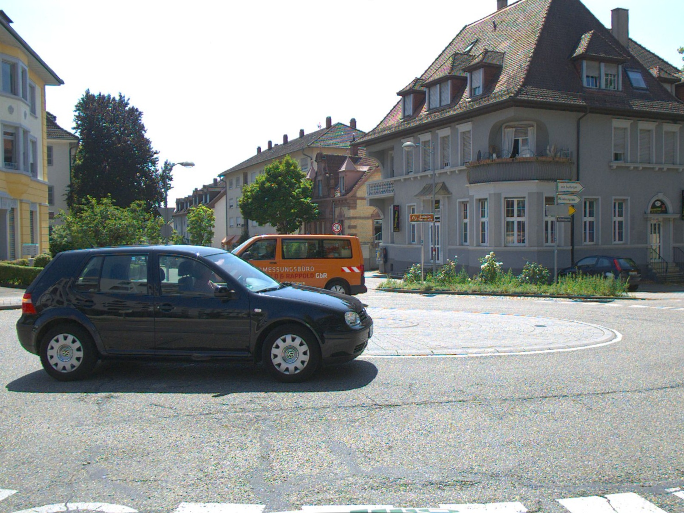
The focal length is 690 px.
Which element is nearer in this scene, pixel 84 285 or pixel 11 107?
pixel 84 285

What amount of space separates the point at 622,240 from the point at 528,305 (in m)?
17.7

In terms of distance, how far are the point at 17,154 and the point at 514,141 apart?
26070mm

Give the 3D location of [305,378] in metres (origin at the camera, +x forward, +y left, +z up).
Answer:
(7.71, 0.40, -1.30)

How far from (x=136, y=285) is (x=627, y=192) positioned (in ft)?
106

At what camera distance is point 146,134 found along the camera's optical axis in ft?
187

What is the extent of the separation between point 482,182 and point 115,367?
2672cm

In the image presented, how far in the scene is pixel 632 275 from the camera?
2850 cm

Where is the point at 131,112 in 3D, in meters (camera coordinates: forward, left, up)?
(56.19, 16.89, 11.04)

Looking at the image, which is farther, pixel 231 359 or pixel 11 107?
pixel 11 107

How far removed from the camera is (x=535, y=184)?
3163 cm

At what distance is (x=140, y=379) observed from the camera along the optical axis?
25.8 ft

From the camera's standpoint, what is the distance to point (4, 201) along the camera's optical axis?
3342 cm

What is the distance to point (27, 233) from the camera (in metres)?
38.2

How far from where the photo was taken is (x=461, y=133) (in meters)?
36.1

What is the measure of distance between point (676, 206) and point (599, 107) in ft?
25.4

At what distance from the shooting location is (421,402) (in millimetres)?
6654

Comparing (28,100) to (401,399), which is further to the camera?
(28,100)

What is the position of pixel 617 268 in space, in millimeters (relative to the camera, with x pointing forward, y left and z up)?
(28429, -11507, -470)

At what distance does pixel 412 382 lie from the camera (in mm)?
7459

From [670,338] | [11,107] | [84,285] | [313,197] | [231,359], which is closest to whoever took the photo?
[231,359]

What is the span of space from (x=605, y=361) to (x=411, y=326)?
4.76 metres

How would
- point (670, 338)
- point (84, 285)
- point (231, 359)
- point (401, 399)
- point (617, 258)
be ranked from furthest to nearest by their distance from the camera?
1. point (617, 258)
2. point (670, 338)
3. point (84, 285)
4. point (231, 359)
5. point (401, 399)
